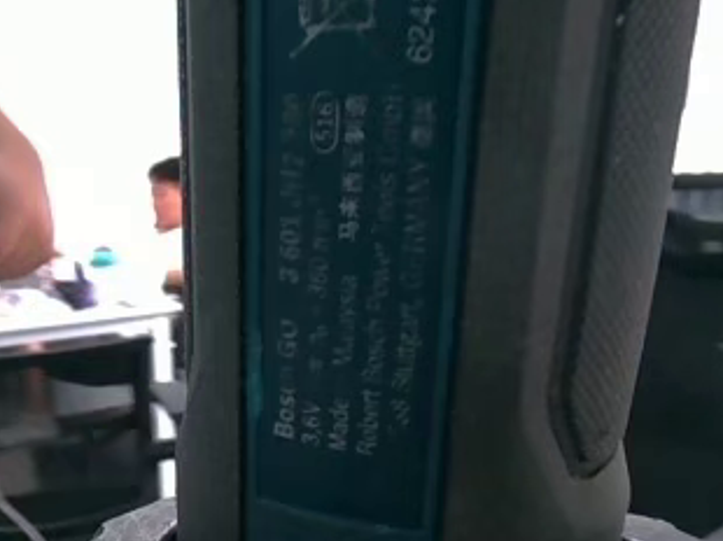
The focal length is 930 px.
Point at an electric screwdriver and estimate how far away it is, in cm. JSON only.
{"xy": [434, 103], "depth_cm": 5.8}
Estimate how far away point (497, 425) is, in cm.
6.3
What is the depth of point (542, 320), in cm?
6.1
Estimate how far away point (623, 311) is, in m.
0.06
